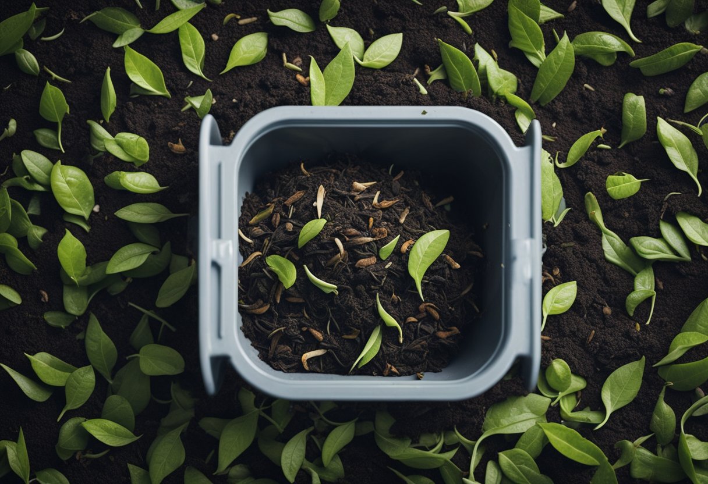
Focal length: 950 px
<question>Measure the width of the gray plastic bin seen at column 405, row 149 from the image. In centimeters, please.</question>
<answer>roughly 24.6 centimetres</answer>
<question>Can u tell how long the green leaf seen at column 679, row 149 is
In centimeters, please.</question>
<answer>roughly 6.9 centimetres</answer>
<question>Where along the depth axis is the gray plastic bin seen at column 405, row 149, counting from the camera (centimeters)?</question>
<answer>roughly 73.8 centimetres</answer>
